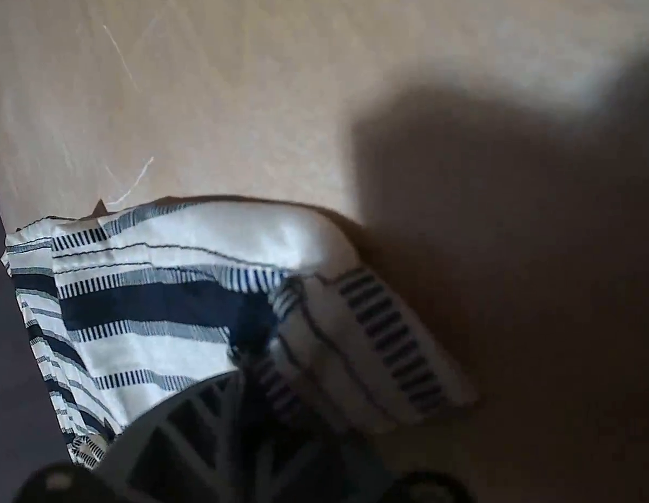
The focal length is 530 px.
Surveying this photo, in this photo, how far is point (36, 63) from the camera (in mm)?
208

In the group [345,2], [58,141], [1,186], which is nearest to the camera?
[345,2]

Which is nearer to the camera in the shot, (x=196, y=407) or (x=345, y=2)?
(x=345, y=2)

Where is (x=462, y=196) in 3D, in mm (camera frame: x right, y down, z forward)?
(18, -7, 69)

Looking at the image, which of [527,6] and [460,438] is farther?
[460,438]

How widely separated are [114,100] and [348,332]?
0.354 feet

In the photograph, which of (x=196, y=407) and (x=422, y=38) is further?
(x=196, y=407)

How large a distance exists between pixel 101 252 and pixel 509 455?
14.2 centimetres

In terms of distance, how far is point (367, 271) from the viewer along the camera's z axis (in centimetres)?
8.5

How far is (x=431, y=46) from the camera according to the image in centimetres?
6.5

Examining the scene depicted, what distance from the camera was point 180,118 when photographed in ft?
0.395

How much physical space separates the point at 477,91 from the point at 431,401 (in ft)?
0.155

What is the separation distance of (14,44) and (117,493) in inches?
9.63

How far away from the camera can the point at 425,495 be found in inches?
3.01

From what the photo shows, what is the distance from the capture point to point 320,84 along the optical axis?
0.081 metres

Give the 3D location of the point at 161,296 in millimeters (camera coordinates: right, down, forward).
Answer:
(-46, 13, 146)

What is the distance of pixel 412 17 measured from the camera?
0.065m

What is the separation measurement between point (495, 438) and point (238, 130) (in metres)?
0.071

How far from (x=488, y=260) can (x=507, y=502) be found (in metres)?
0.038

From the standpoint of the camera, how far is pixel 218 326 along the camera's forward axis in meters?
0.128

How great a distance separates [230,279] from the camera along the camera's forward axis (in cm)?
11.6

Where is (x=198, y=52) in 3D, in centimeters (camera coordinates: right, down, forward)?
(-2.6, -4.2, 10.6)

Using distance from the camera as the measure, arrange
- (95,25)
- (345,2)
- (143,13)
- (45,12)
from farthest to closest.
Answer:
1. (45,12)
2. (95,25)
3. (143,13)
4. (345,2)
